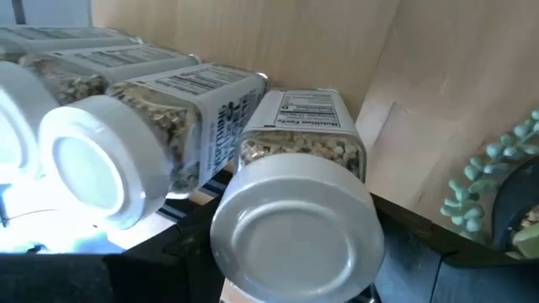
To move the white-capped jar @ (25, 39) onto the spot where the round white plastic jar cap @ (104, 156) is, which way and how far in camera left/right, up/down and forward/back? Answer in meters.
right 0.064 m, down 0.054 m and back 0.045 m

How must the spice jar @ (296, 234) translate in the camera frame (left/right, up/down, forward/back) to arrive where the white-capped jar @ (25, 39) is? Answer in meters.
left 0.120 m, up 0.073 m and forward 0.058 m

